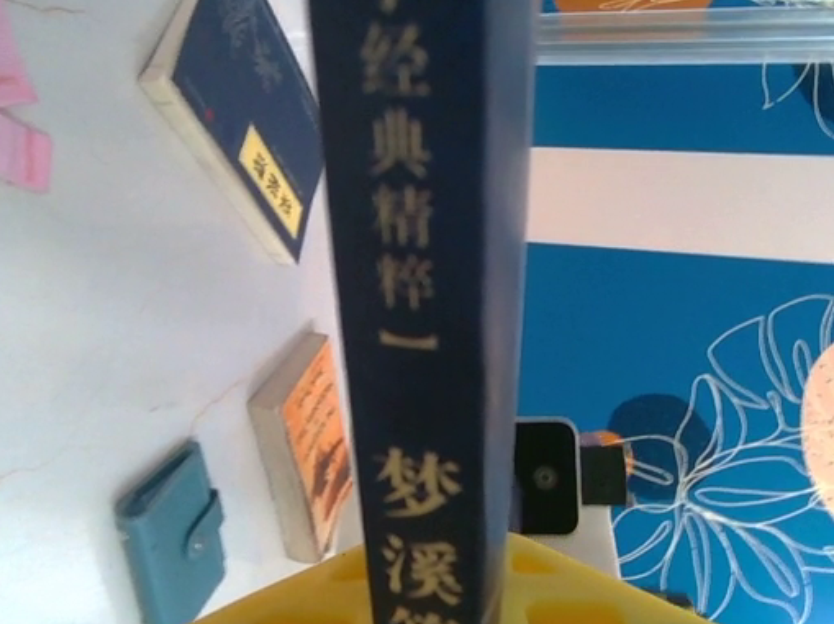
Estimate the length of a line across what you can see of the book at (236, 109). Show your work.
True span: about 18.9 cm
Endpoints: (183, 0), (302, 243)
Span in the image = sqrt((302 - 183)^2 + (243 - 0)^2) = 271 px
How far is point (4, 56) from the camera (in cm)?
26.9
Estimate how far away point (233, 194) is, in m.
0.430
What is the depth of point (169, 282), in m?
0.386
